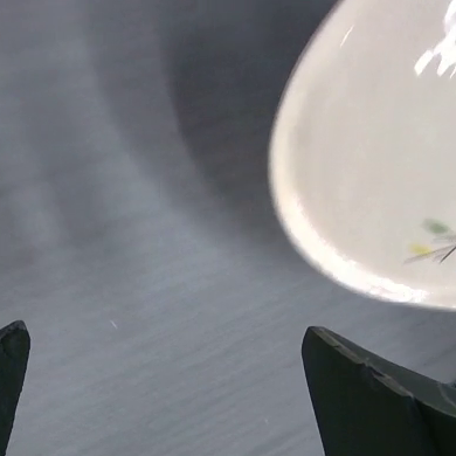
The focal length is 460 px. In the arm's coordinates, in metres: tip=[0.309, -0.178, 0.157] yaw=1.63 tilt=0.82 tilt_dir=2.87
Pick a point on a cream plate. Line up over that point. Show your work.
Cream plate: pixel (410, 149)
Going straight down, the gripper lands at: (97, 284)
Gap right in the picture ≈ 0.124 m
Gap up in the picture ≈ 0.070 m
Picture right, in the arm's axes = (cos(yaw), sin(yaw)) = (cos(1.63), sin(1.63)) = (-0.059, 0.998)
Picture up, in the arm's axes = (-sin(yaw), cos(yaw)) = (-0.998, -0.059)
Move = gap right × picture right + gap up × picture up = 0.124 × (-0.059, 0.998) + 0.070 × (-0.998, -0.059) = (-0.077, 0.120) m
New position = tip + move = (0.309, -0.178) + (-0.077, 0.120) = (0.232, -0.058) m
Distance to move = √((-0.077)² + 0.120²) = 0.143 m
Lined up to begin with (within 0.02 m)? 0.143 ≥ 0.02, so no
